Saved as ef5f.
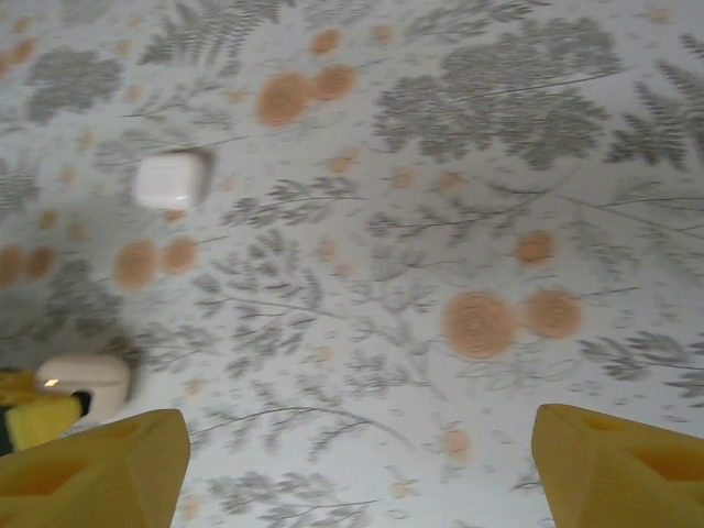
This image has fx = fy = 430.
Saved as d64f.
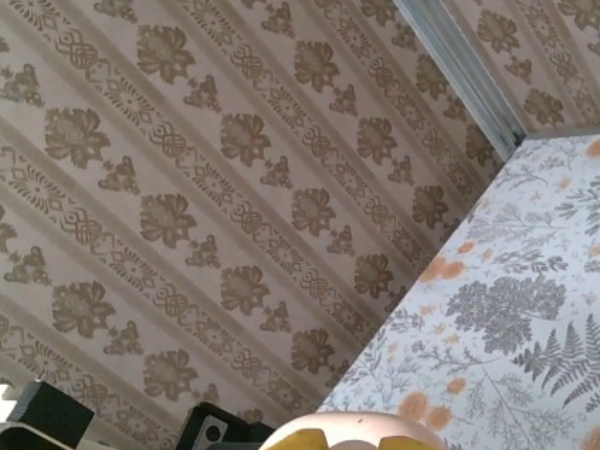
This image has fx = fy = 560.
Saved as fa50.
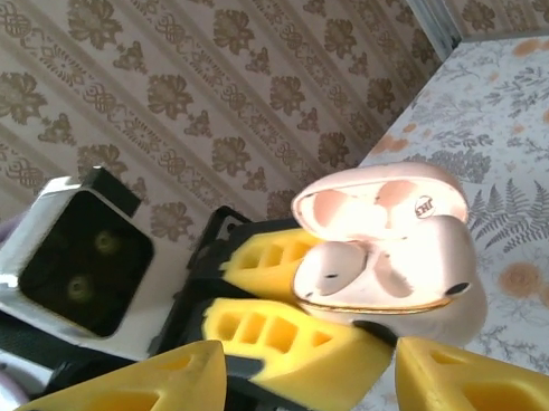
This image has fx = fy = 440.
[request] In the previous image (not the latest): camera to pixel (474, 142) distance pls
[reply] ~34.3 inches
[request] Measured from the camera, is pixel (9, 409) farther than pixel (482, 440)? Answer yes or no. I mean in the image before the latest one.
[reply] no
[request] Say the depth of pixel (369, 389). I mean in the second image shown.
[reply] ~25.9 inches
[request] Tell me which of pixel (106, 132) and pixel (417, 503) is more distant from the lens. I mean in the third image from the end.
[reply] pixel (106, 132)
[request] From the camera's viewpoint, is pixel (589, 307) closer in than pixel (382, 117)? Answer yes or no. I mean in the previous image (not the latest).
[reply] yes
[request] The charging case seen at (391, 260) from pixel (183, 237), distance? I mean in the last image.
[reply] ~24.8 inches
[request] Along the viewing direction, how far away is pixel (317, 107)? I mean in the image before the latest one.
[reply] ~29.9 inches
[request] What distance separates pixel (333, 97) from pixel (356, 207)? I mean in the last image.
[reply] ~26.7 inches
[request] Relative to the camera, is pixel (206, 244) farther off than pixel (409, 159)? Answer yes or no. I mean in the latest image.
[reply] no
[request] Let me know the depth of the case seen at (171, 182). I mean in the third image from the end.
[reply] ~12.5 inches
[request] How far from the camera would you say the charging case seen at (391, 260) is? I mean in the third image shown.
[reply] ~4.7 inches
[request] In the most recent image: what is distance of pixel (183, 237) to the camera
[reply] ~28.4 inches
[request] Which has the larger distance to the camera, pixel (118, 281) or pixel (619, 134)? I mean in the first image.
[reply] pixel (118, 281)
